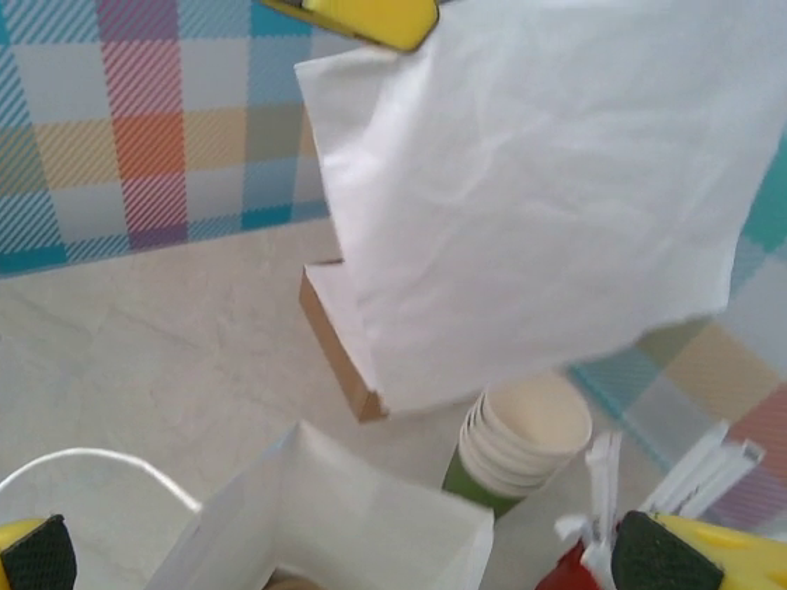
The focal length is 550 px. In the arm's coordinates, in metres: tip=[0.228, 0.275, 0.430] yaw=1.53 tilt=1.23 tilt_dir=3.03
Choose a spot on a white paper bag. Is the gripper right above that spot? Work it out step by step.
White paper bag: pixel (399, 547)
Going straight down, the gripper lands: below the picture
Error right in the picture ≈ 0.076 m
Error up in the picture ≈ 0.096 m
Picture right, in the arm's axes = (cos(yaw), sin(yaw)) = (cos(1.53), sin(1.53)) = (0.041, 0.999)
Picture up, in the arm's axes = (-sin(yaw), cos(yaw)) = (-0.999, 0.041)
Move = error right × picture right + error up × picture up = 0.076 × (0.041, 0.999) + 0.096 × (-0.999, 0.041) = (-0.093, 0.080) m
Target = tip + move = (0.228, 0.275) + (-0.093, 0.080) = (0.135, 0.355) m
Distance to move = √((-0.093)² + 0.080²) = 0.123 m
Lined up (within 0.02 m)? 0.123 ≥ 0.02, so no
